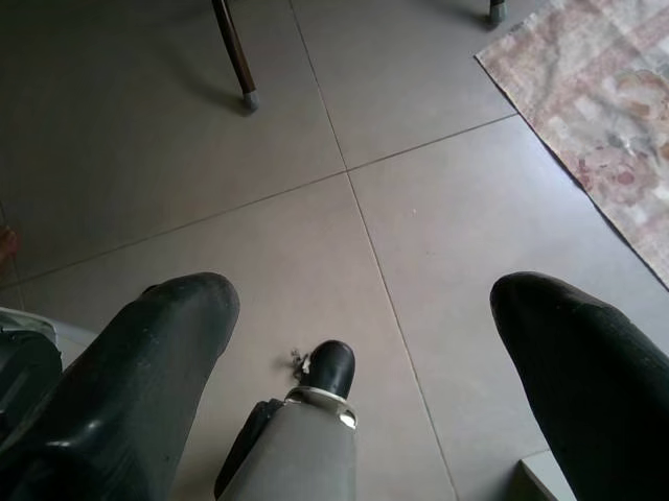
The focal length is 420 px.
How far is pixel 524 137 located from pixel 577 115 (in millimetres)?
92

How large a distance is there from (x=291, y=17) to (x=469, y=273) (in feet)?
1.769

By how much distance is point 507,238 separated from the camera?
662 mm

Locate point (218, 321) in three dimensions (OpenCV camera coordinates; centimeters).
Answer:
(-2.6, 1.7, 9.4)

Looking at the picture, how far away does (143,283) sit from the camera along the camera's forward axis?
2.351ft

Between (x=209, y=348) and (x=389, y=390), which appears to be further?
(x=389, y=390)

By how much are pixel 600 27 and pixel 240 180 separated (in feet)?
2.109

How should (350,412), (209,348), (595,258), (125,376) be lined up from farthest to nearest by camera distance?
(595,258) → (350,412) → (209,348) → (125,376)

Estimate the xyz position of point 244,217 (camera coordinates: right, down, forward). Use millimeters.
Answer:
(-153, -51, 702)

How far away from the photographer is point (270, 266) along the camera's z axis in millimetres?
689

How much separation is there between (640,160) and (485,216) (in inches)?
10.09

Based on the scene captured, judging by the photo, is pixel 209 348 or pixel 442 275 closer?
pixel 209 348

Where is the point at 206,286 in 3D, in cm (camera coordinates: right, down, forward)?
(-2.8, 0.8, 9.0)

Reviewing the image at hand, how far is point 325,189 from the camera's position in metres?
0.696

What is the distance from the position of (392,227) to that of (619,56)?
0.460 meters

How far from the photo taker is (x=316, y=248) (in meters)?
0.686

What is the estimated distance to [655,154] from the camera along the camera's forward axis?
0.656 meters

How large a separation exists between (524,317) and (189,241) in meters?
0.683

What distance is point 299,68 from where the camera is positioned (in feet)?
2.370

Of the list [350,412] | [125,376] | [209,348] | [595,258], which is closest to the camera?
[125,376]

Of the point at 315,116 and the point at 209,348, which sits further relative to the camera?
the point at 315,116

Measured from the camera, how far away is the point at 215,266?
0.697 metres

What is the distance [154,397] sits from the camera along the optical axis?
6.2 cm
